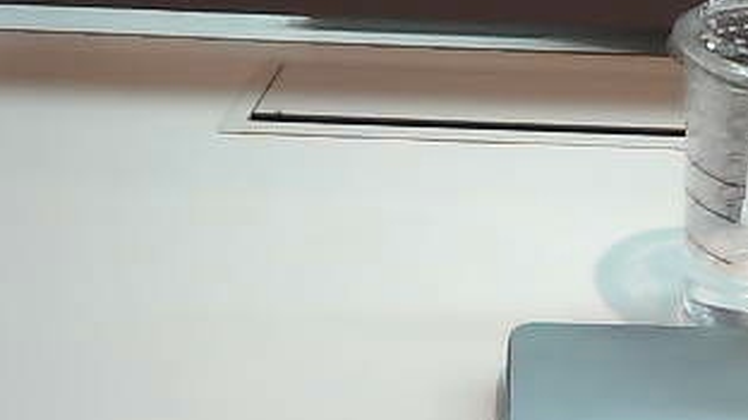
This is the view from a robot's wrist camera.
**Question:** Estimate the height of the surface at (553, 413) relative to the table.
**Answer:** 1.8 centimetres

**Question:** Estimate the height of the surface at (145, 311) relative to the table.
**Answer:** 0.0 centimetres

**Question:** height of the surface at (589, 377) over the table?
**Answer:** 1.8 centimetres

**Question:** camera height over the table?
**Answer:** 23.8 centimetres

